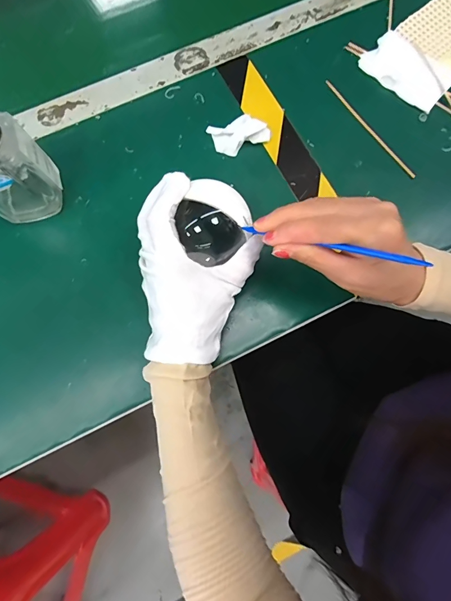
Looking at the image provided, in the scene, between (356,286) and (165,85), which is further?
(165,85)

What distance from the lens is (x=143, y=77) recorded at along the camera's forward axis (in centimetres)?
39.3

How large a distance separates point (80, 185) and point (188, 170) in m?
0.112

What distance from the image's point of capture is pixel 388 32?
39.7 cm

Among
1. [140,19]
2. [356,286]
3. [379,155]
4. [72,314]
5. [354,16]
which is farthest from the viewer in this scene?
[140,19]

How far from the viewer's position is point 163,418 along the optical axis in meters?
0.279

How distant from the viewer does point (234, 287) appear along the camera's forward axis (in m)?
0.282

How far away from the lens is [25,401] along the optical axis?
315mm

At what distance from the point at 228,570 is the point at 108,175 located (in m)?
0.360

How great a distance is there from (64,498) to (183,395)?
2.870 feet

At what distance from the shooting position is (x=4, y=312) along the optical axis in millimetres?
329

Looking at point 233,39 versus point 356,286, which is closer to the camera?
point 356,286

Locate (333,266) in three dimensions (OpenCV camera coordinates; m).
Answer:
(0.075, -0.024, 0.249)

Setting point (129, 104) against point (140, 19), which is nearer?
point (129, 104)

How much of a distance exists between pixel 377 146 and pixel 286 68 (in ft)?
0.444

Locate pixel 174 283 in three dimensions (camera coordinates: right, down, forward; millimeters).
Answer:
(-39, -13, 267)

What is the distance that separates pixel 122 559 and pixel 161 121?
1115mm

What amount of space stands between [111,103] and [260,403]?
0.435m

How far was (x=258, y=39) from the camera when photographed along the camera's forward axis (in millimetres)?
405

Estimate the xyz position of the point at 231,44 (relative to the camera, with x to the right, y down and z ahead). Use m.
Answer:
(0.007, -0.298, 0.405)

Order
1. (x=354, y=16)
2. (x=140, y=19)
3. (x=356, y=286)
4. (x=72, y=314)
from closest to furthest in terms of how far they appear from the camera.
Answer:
1. (x=356, y=286)
2. (x=72, y=314)
3. (x=354, y=16)
4. (x=140, y=19)

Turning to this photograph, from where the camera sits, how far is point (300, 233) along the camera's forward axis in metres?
0.238

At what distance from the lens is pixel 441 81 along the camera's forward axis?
38.2cm
